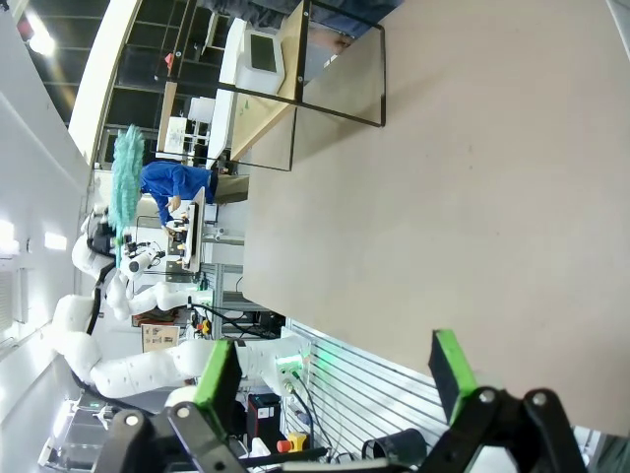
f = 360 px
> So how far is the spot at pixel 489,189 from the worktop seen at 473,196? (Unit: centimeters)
roughly 2.4 centimeters
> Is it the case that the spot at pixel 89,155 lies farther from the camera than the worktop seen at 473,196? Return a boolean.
true
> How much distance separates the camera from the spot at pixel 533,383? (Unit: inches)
roughly 11.4 inches
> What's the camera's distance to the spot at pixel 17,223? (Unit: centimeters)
roughly 240.2 centimeters
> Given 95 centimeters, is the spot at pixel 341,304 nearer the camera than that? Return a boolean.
true
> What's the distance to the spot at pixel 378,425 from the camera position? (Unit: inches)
roughly 28.1 inches
